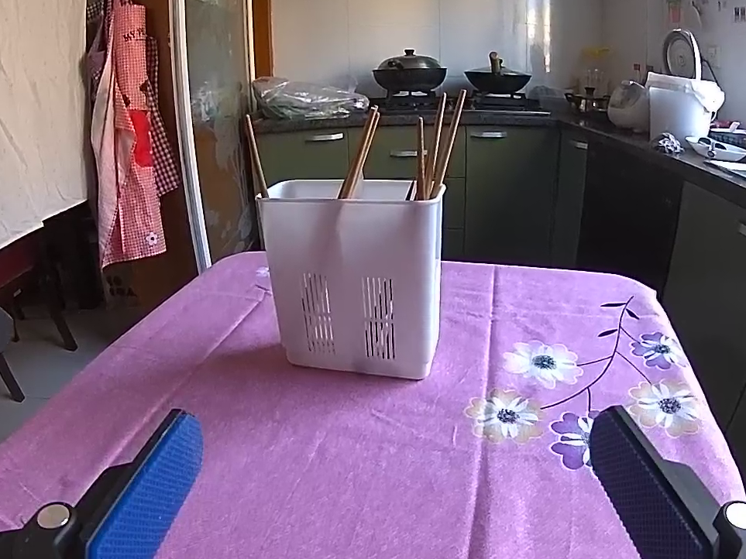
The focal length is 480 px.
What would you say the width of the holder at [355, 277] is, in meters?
0.140 m
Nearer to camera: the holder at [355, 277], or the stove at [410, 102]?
the holder
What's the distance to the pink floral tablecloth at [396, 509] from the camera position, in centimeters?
28.1 cm
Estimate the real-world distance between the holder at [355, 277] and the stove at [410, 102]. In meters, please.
1.843 m
